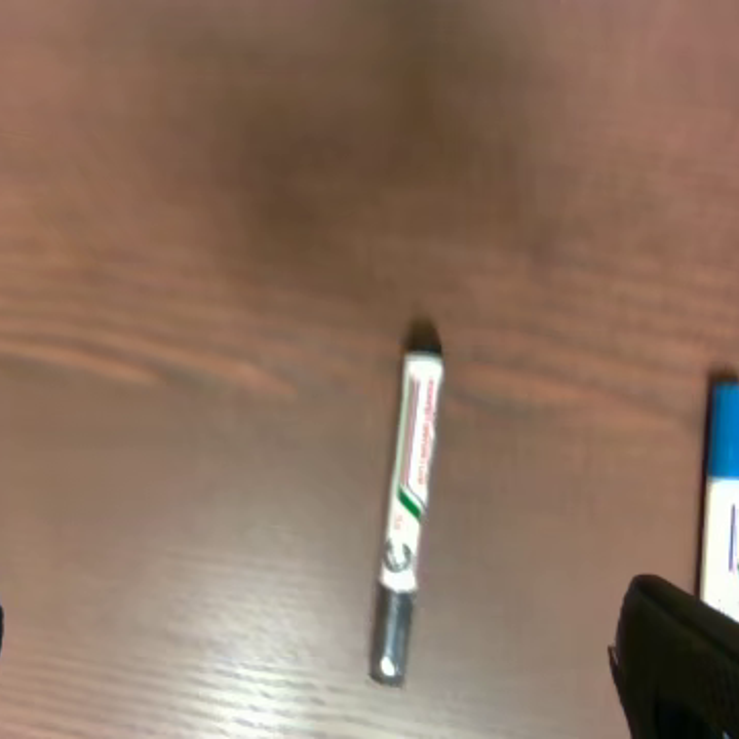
**Question:** How far ahead of the fingertips is the black marker at column 423, row 362, measured along the gripper's pointing direction?
**Answer:** Along the gripper's pointing direction, the black marker at column 423, row 362 lies ahead of the fingertips by 17.4 cm.

**Question:** At what distance from the camera does the blue-capped white marker at column 723, row 565 appear?
**Answer:** The distance between the lens and the blue-capped white marker at column 723, row 565 is 26.2 cm.

**Question:** The gripper must shift which way to line up with the black marker at column 423, row 362, left or right?
**Answer:** To center on the black marker at column 423, row 362, the arm must translate right.

